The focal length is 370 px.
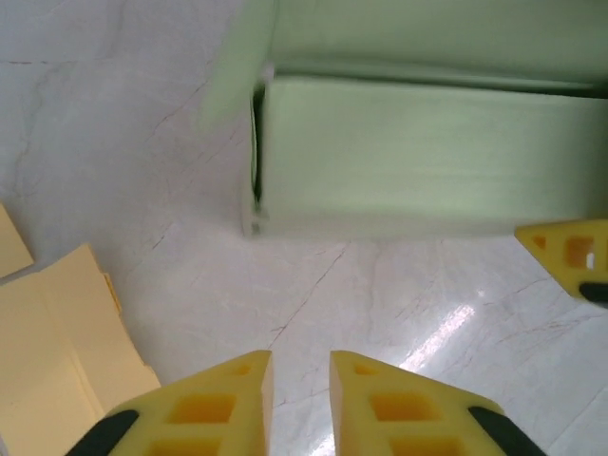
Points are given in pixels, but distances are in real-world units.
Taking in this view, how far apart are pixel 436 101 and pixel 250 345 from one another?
0.488 feet

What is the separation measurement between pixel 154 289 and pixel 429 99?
15.6cm

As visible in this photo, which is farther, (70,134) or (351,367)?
(70,134)

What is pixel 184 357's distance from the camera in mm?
192

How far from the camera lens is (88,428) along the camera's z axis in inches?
7.06

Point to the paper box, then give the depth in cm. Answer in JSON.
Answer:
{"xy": [418, 157], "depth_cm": 11.0}

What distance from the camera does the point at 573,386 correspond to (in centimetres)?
22.7

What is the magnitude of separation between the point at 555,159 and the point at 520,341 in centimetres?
15.2

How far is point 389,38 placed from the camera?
0.10m

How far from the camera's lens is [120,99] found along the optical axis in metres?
0.20

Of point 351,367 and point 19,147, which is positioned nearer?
point 351,367

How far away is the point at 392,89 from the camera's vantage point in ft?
0.35

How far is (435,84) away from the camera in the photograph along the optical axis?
0.11 m

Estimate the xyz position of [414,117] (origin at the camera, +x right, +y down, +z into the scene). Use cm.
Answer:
(3.4, -3.3, 10.8)

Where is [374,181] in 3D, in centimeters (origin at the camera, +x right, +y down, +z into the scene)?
(2.2, -1.4, 11.0)

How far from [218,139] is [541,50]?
5.87 inches

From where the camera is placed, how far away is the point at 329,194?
110 mm

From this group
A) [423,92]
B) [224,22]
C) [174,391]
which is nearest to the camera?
[174,391]
